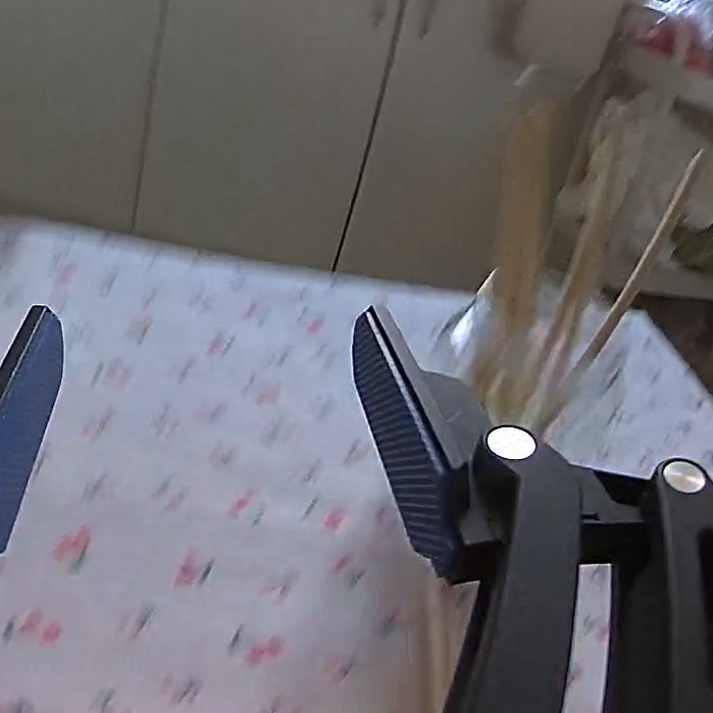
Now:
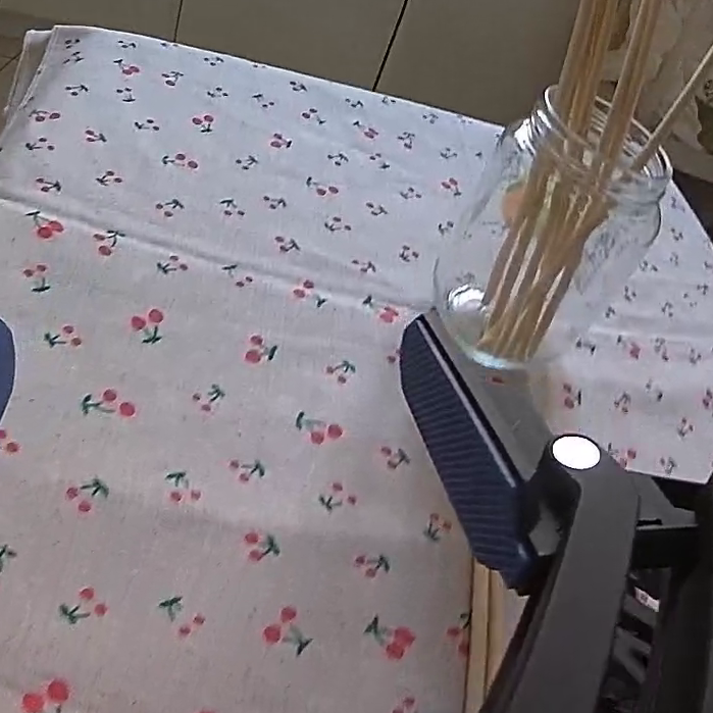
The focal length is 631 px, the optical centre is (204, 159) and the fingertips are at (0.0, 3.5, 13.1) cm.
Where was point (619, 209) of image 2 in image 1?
[583, 395]
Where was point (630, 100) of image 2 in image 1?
[593, 257]
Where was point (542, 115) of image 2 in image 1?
[484, 303]
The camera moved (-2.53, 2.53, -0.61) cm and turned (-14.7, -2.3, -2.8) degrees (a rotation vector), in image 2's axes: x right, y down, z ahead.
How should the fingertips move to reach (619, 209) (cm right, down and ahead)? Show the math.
Same point in image 1: (583, 395)
Lens distortion: too large to triangulate
Estimated depth ≈ 20.4 cm
Right of the camera ≈ 16.0 cm
Down from the camera ≈ 1.9 cm
Offset = (right, down, depth) - fingertips = (16.0, 1.9, 20.4) - (0.0, 3.5, 13.1) = (16.0, -1.6, 7.3) cm
Between the fingers? no
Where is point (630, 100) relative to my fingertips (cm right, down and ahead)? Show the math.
Same point in image 1: (593, 257)
Lens distortion: too large to triangulate
Estimated depth ≈ 22.1 cm
Right of the camera ≈ 18.0 cm
Down from the camera ≈ -2.5 cm
Offset = (right, down, depth) - fingertips = (18.0, -2.5, 22.1) - (0.0, 3.5, 13.1) = (18.0, -6.0, 9.0) cm
Between the fingers? no
